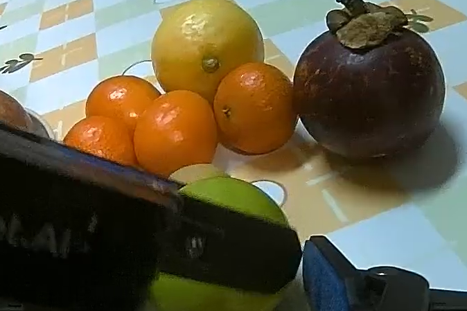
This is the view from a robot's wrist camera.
Q: Looking at the picture, what's the actual width of the yellow lemon located at [203, 39]? A rough figure will do.
A: Somewhere near 2 inches.
